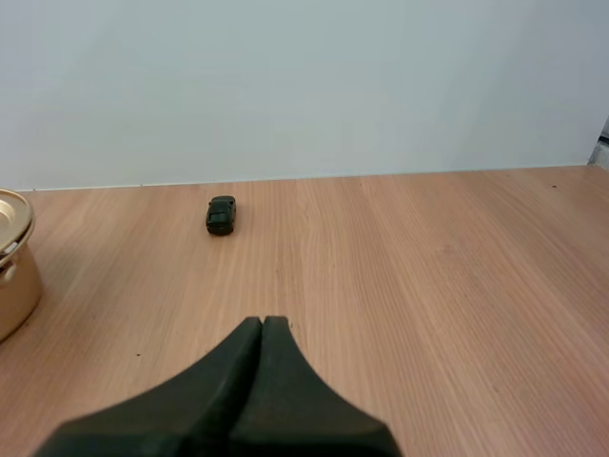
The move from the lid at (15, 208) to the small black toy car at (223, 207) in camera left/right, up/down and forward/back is 5.7 inches right, 0.3 inches up and 3.9 inches forward.
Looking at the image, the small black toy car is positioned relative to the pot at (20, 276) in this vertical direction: up.
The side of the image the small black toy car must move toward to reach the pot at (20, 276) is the left.
